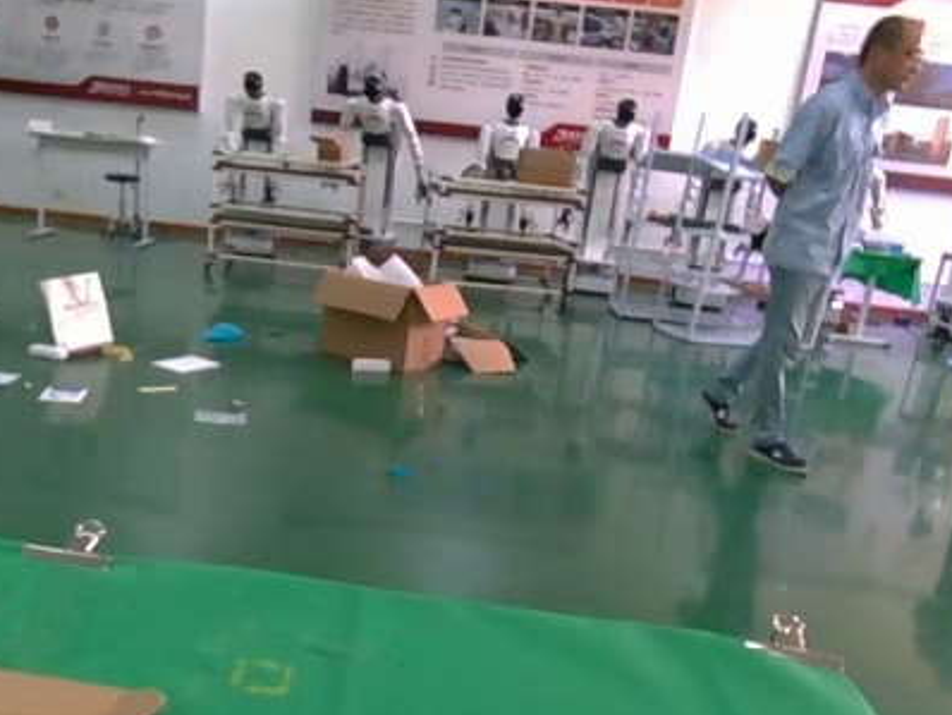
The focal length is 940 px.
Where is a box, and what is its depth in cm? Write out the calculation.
Location: (374, 319)
Endpoints: (324, 317), (445, 330)
Size in pixels = √((445 - 324)² + (330 - 317)²) = 122 px
Physical size ≈ 57.0 cm
Distance = focal length × physical size / size in pixels = 940 × 57.0 / 122 = 439.2 cm
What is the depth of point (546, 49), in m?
5.657
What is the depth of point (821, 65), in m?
5.404
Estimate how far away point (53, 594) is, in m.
0.713
